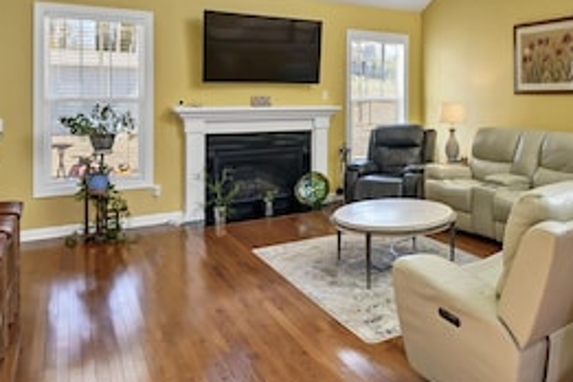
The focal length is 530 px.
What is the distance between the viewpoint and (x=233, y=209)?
651 cm

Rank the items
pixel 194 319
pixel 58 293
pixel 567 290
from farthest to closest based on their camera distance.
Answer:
pixel 58 293
pixel 194 319
pixel 567 290

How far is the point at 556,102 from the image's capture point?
16.0ft

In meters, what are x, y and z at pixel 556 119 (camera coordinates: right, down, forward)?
(2.78, -0.71, 4.93)

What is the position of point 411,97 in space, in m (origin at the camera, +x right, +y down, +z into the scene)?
(1.77, -1.31, 7.18)

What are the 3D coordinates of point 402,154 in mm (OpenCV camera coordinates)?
(1430, -441, 6288)

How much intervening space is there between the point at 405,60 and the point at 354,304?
4441mm

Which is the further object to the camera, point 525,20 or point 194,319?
point 525,20

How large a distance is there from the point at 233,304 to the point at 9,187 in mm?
3024

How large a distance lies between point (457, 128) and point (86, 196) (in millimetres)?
4021

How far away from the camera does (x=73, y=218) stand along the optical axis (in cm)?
613

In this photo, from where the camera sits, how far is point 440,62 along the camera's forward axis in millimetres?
6725

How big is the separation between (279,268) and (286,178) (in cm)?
225

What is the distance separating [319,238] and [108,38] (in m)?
2.98

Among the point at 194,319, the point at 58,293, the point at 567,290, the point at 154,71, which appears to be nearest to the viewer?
the point at 567,290

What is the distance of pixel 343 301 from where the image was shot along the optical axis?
3.73m

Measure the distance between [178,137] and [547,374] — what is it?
16.1ft

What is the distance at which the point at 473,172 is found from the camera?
5.42 meters

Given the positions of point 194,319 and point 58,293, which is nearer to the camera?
point 194,319

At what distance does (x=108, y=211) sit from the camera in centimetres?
585

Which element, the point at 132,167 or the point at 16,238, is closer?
the point at 16,238

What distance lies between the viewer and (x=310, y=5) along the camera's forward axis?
21.5 ft

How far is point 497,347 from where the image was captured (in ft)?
6.77
